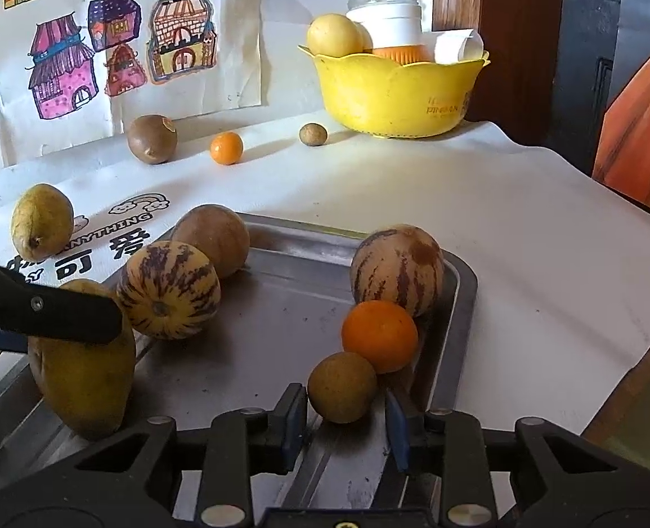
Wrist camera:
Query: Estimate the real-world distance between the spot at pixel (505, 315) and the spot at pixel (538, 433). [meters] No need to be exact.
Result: 0.15 meters
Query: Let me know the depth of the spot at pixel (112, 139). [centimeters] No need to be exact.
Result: 43 centimeters
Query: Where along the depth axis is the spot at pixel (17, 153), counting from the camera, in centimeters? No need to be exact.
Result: 36 centimeters
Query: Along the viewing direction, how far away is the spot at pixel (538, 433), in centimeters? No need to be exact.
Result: 8 centimeters
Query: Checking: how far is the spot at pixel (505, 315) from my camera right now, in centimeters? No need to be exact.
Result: 21 centimeters
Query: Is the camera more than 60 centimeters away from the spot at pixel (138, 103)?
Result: no
